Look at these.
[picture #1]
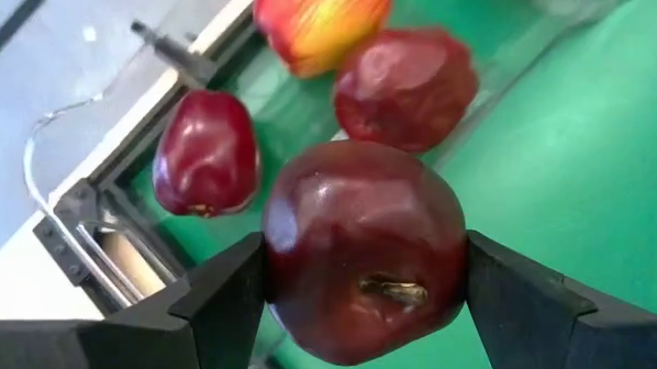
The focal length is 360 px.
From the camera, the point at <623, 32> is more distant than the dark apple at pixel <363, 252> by 15.4 centimetres.
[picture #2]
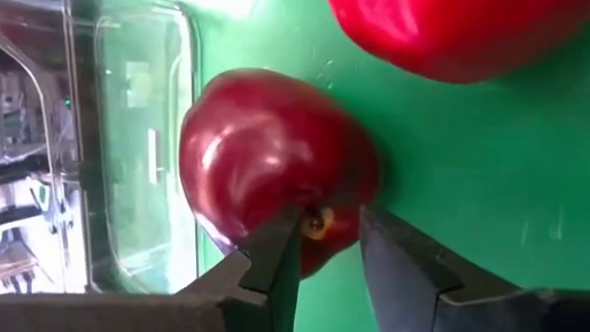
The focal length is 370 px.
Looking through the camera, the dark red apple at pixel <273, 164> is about 11.7 centimetres away.
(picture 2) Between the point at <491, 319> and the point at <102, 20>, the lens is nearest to the point at <491, 319>.
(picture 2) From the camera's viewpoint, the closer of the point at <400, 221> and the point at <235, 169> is the point at <400, 221>.
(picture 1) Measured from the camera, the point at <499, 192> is 24.6 centimetres away.
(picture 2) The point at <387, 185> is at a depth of 15.2 centimetres.
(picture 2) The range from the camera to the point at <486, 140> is 12.3 centimetres.
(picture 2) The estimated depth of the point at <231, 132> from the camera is 12.5 centimetres.
